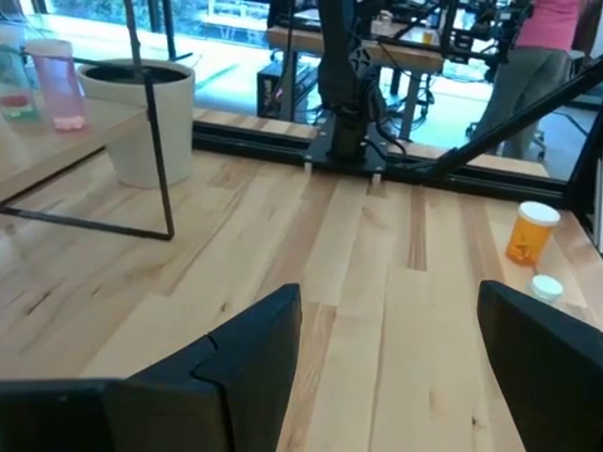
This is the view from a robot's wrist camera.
The fingertips will meet the small pink bottle seen at x=50, y=50 after a gripper-frame move of 0.220 metres to the left, 0.077 metres up and 0.208 metres forward.
The distance separating the white cap seen at x=537, y=212 from the fingertips is 0.415 metres.
